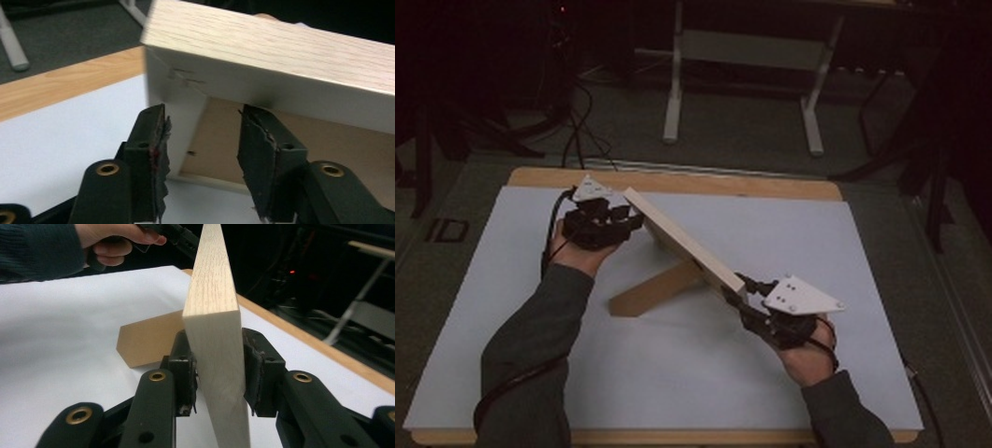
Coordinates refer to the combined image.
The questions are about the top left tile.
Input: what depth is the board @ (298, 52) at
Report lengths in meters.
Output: It's 0.090 meters away.
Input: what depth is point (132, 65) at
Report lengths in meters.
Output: It's 0.394 meters away.
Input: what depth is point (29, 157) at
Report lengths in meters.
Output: It's 0.240 meters away.
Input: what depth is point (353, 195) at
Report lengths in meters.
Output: It's 0.061 meters away.
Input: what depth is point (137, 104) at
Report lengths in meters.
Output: It's 0.313 meters away.
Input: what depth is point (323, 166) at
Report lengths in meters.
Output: It's 0.072 meters away.
